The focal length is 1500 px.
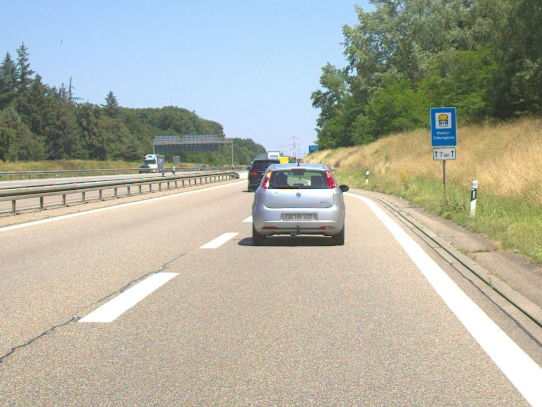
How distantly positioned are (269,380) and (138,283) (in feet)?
26.3

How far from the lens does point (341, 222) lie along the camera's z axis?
82.9 ft

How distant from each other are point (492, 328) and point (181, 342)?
296 centimetres

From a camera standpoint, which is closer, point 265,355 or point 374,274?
point 265,355

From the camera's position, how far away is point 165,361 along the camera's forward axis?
11.4 meters

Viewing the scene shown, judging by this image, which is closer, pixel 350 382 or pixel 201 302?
pixel 350 382

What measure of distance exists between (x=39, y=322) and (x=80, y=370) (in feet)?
10.7

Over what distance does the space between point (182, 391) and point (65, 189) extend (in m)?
38.1

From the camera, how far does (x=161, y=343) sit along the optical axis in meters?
12.6

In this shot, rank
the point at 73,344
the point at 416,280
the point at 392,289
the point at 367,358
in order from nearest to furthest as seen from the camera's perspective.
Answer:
the point at 367,358
the point at 73,344
the point at 392,289
the point at 416,280

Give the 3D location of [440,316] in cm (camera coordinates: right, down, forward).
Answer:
(167, 111, 1475)

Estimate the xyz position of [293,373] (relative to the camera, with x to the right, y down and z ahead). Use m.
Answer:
(0.16, 1.22, 10.83)

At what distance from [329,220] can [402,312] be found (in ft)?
33.5

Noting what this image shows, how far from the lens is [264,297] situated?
54.4ft

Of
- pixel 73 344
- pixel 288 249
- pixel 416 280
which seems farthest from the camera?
pixel 288 249

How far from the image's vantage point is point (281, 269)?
20.5 meters

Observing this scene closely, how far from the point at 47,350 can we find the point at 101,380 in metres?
1.66

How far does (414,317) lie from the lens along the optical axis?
14.5m

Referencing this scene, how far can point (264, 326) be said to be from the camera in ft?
45.1

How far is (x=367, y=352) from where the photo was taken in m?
11.9

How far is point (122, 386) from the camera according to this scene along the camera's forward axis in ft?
33.6

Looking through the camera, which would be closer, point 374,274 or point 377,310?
point 377,310

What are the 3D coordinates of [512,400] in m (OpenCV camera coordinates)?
(1.55, 1.25, 9.59)
